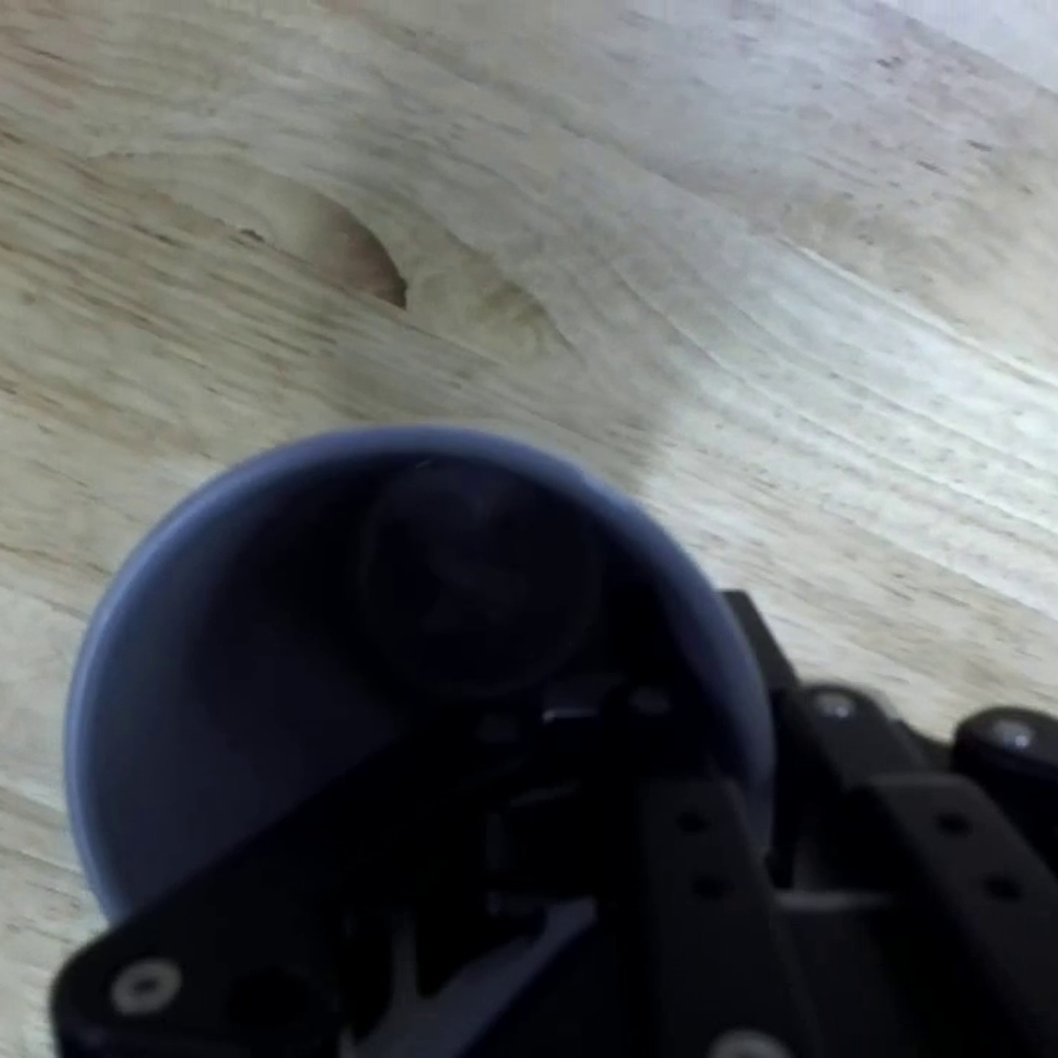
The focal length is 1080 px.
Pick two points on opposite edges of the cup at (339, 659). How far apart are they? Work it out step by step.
Real span ≈ 7.9 cm
Edges: (70, 698), (723, 604)
Span in pixels = √((723 − 70)² + (698 − 604)²) = 660 px
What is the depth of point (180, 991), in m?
0.084
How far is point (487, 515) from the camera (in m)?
0.248
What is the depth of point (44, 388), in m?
0.252
